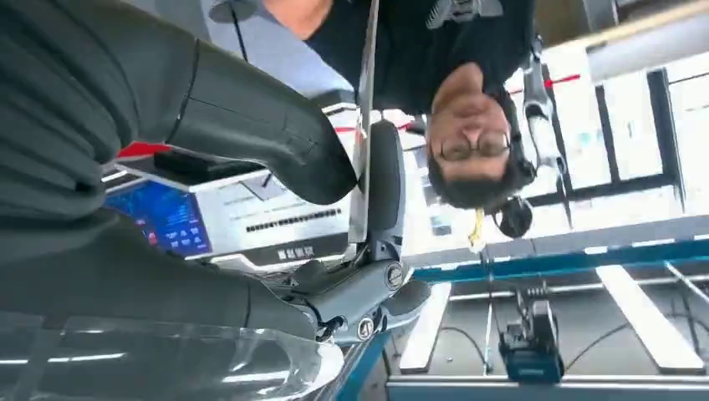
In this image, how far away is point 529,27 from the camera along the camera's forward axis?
86.8 cm

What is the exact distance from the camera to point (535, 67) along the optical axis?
1.621m

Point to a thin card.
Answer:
(365,125)

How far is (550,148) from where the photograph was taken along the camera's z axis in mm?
1593

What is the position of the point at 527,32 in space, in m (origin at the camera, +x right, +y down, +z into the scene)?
(0.415, -0.414, 0.866)

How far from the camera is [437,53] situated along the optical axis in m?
0.780

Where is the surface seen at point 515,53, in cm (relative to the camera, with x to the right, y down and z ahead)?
(38.7, -36.3, 86.7)

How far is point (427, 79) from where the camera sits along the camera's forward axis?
2.640ft

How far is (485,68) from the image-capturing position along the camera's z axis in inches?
32.80

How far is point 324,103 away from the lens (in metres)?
5.233

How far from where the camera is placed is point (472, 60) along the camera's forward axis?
811 millimetres
